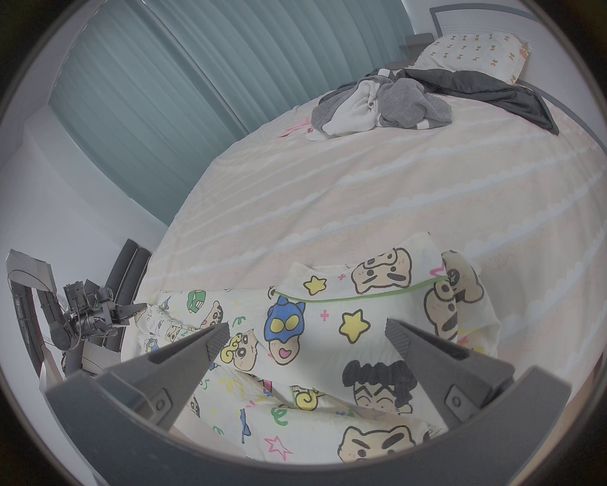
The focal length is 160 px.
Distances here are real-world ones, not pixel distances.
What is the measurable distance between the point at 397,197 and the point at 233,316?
0.828 ft

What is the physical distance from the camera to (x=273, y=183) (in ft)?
1.14

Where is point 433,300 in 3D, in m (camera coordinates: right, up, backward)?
(0.077, -0.033, -0.078)

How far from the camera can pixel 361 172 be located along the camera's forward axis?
22.8 centimetres

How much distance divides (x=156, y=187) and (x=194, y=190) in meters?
1.24

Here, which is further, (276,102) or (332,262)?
(276,102)

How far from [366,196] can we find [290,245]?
0.396 feet

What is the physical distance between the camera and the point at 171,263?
41.2 centimetres

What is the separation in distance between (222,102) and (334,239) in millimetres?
1515

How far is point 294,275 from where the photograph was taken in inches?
6.45

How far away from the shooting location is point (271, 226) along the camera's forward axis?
263 mm

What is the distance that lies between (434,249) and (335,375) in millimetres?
106

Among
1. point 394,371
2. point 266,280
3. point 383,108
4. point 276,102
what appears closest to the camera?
point 394,371

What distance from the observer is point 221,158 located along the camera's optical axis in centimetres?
95.0

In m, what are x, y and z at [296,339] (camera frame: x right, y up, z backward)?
(-0.005, -0.077, -0.120)

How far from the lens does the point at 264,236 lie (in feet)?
0.84

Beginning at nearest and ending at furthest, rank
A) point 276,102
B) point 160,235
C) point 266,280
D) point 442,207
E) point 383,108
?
point 442,207
point 266,280
point 383,108
point 276,102
point 160,235

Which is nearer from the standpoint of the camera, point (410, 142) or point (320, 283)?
point (320, 283)

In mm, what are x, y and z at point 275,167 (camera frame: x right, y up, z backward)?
(-70, 194, -392)

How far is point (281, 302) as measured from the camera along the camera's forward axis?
0.479ft

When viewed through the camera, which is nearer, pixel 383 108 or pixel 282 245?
pixel 282 245

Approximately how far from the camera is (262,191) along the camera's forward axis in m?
0.35

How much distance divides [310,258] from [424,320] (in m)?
0.13
